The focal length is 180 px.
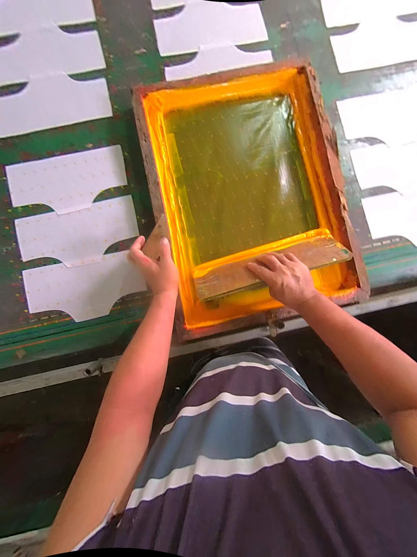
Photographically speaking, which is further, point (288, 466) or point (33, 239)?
point (33, 239)

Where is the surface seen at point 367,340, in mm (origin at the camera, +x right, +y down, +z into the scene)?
(283, 109, 325)

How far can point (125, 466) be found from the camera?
23.8 cm

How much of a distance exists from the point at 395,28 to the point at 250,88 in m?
0.543

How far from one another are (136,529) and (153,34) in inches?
42.28

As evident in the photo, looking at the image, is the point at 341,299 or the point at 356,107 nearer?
the point at 341,299

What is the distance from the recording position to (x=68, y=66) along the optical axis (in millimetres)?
556

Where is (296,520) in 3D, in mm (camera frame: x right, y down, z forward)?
(75, 205, 156)

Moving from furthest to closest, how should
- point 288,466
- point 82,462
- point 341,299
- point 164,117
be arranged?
point 164,117 > point 341,299 > point 82,462 > point 288,466

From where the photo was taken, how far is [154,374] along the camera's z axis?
34.2 centimetres

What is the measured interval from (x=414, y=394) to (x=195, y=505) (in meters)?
0.333

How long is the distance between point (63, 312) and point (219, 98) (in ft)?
2.515

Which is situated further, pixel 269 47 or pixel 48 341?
pixel 269 47

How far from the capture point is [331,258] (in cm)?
45.4

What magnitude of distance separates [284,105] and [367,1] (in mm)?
471

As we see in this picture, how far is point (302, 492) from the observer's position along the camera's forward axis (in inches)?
6.69

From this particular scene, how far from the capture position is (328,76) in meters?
0.571

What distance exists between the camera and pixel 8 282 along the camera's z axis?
0.533m

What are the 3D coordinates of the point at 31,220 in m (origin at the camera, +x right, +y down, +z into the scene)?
(-0.510, -0.167, 0.529)

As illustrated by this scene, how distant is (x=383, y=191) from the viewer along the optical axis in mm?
548

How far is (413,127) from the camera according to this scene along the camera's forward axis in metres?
0.571

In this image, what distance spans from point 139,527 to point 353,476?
0.681 feet

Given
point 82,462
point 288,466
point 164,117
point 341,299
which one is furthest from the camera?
point 164,117
